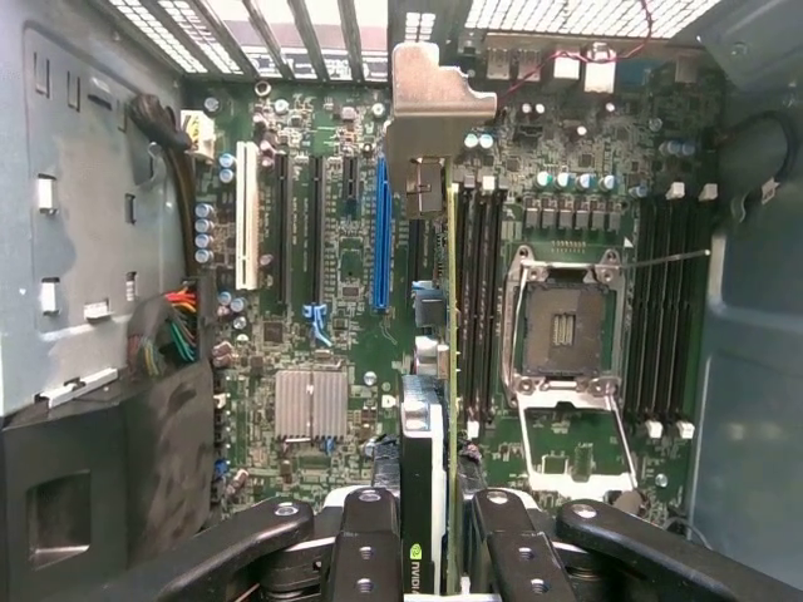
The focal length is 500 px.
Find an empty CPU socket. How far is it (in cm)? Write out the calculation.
Position in the image: (566, 331)
Endpoints: (562, 376), (567, 283)
Span in the image = √((567 - 562)² + (376 - 283)²) = 93 px
Actual span ≈ 5.9 cm
Depth = focal length × actual span / span in the image = 500 × 5.9 / 93 = 31.7 cm
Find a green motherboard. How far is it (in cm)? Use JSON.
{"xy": [325, 252], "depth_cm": 30.5}
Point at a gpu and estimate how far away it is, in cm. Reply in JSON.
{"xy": [423, 434], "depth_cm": 12.6}
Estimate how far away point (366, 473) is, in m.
0.320
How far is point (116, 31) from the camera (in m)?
0.222
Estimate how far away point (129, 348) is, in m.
0.240
